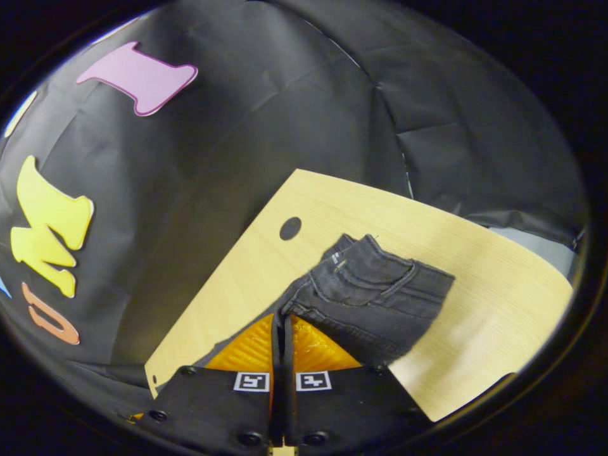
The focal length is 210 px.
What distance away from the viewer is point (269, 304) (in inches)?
12.30

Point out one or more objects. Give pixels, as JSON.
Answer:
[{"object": "back pocket", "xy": [380, 285]}, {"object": "small white tag", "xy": [335, 256]}]

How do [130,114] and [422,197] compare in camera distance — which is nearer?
[130,114]

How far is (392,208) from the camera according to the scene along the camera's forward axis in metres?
0.275

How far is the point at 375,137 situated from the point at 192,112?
0.496 meters

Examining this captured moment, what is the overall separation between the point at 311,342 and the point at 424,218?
221 mm

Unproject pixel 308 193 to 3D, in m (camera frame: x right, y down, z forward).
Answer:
(0.010, -0.084, 0.429)

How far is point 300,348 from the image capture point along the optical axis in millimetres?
91

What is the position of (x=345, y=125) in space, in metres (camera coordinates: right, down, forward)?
(0.120, -0.313, 0.480)

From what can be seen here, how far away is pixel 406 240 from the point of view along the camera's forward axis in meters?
0.235

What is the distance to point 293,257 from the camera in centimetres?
34.7

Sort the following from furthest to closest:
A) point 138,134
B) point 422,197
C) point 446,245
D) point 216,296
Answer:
point 422,197 → point 216,296 → point 138,134 → point 446,245

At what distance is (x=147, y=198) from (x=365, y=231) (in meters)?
0.409

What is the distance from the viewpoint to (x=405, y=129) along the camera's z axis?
55.2 centimetres

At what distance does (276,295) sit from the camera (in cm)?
31.7

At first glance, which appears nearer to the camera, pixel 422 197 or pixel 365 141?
pixel 365 141

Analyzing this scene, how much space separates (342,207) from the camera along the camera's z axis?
0.343 m

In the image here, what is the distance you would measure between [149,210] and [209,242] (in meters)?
0.174
